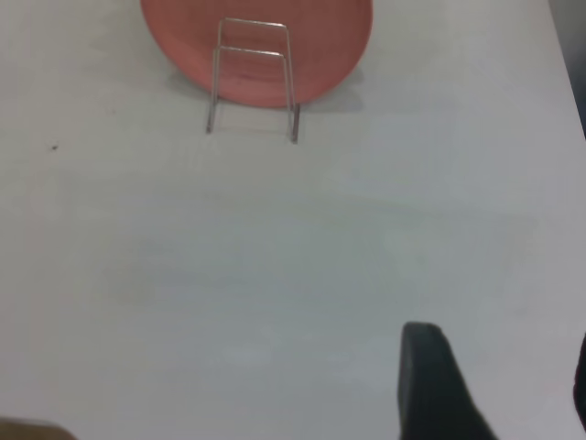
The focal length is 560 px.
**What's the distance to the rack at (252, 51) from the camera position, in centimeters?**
~54.1 centimeters

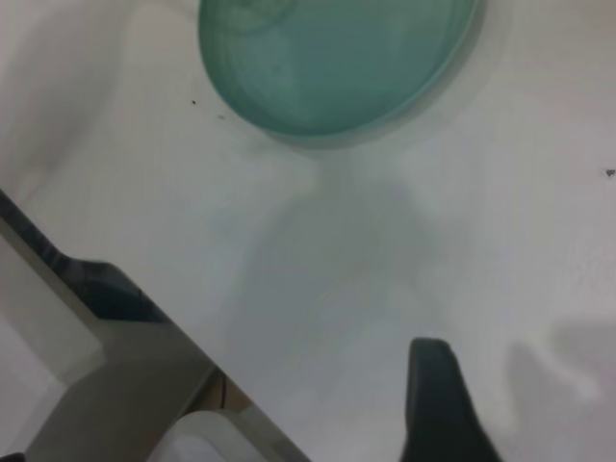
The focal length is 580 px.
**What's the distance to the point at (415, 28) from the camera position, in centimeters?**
~38.5 centimeters

